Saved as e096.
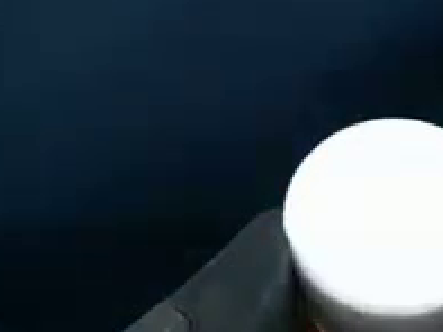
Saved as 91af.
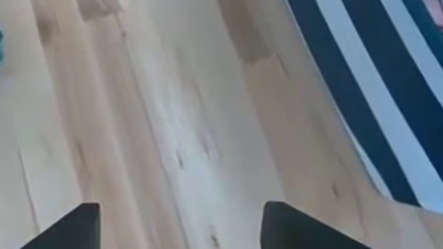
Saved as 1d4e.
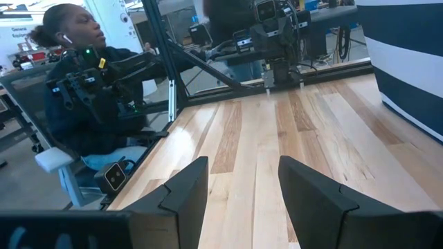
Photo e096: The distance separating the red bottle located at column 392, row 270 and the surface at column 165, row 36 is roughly 198 millimetres.
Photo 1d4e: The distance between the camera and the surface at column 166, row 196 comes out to 65 millimetres.
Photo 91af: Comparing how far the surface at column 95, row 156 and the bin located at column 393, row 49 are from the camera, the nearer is the bin located at column 393, row 49.
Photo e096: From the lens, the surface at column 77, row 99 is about 270 millimetres away.
